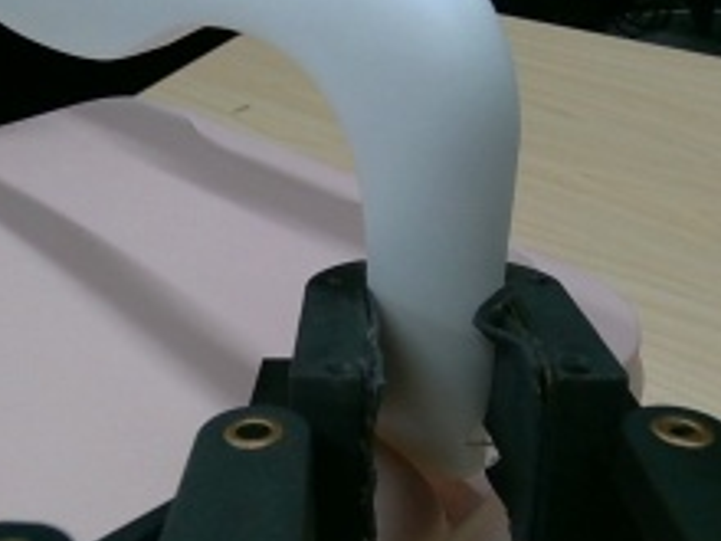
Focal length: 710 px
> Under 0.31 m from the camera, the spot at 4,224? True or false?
true
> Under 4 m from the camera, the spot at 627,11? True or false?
true
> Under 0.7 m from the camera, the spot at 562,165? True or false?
true
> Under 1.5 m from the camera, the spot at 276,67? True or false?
true
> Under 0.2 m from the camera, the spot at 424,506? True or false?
true
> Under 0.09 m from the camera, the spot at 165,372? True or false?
false
